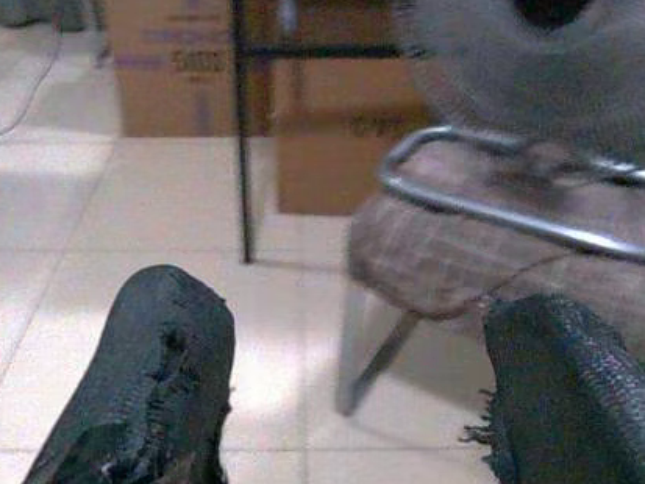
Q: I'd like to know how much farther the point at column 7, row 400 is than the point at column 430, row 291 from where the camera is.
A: The point at column 7, row 400 is farther by 290 mm.
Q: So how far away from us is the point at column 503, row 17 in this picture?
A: Depth: 714 mm.
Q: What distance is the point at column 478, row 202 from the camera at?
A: Depth: 823 mm.
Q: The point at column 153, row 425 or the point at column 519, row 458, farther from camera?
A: I'd go with the point at column 519, row 458.
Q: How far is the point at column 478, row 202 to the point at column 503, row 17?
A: Approximately 226 mm.
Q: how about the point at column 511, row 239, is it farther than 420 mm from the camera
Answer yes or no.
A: Yes.
